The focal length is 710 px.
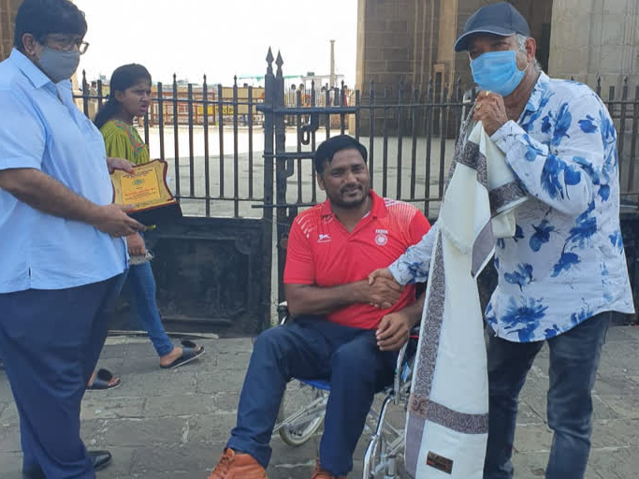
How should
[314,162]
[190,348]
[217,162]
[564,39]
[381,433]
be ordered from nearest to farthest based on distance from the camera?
[381,433] < [314,162] < [190,348] < [564,39] < [217,162]

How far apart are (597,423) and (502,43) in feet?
7.33

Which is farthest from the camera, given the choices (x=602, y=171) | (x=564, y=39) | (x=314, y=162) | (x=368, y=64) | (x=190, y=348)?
(x=368, y=64)

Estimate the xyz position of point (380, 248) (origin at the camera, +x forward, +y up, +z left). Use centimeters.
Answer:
(311, -4, -26)

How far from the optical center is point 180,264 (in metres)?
5.11

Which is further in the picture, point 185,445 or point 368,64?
point 368,64

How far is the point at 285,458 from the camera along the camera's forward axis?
334 cm

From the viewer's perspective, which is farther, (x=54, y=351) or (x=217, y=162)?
(x=217, y=162)

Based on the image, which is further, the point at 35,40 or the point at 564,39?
the point at 564,39

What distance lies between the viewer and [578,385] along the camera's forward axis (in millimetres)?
2374

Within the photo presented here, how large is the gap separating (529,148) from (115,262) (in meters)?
1.55

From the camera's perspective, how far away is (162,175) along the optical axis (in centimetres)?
367

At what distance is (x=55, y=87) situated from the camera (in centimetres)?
257

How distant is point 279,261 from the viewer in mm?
4909

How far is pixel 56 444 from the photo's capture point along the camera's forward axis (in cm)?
264

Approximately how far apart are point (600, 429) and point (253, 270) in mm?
2488

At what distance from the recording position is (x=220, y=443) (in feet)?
11.5

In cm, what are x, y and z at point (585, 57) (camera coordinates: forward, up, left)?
(775, 197, -288)

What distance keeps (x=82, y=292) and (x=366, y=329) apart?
118 centimetres

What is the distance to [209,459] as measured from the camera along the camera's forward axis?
3336mm

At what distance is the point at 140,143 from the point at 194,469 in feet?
6.15

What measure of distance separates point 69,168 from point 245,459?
1.23 metres

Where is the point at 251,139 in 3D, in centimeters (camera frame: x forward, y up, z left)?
(498, 70, 48)
